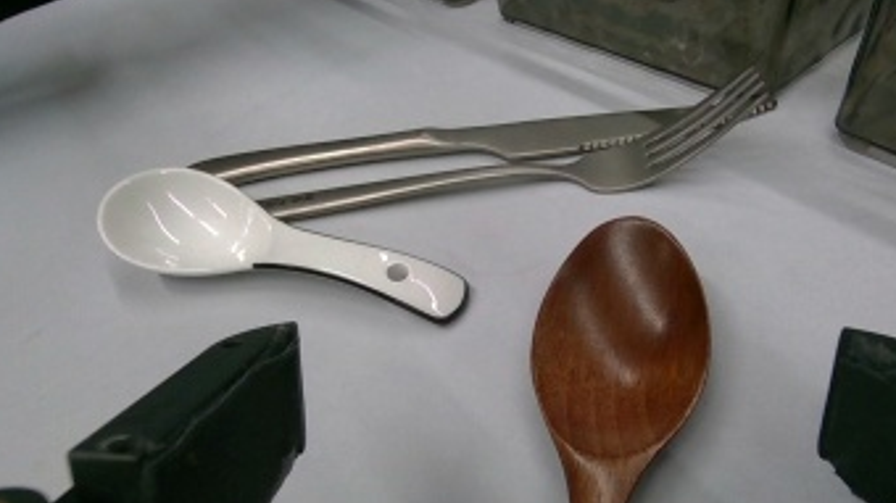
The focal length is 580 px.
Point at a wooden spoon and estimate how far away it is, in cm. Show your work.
Position in the image: (620, 330)
Opposite edges: (544, 417), (686, 417)
Size in the image = 686 - 544 = 142 px
Physical size ~ 3.1 cm
Depth = focal length * physical size / size in the image = 580 * 3.1 / 142 = 12.7 cm
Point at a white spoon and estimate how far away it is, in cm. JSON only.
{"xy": [183, 219], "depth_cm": 19.5}
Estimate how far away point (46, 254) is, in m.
0.222
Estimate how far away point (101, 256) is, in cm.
21.5
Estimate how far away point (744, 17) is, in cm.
18.7
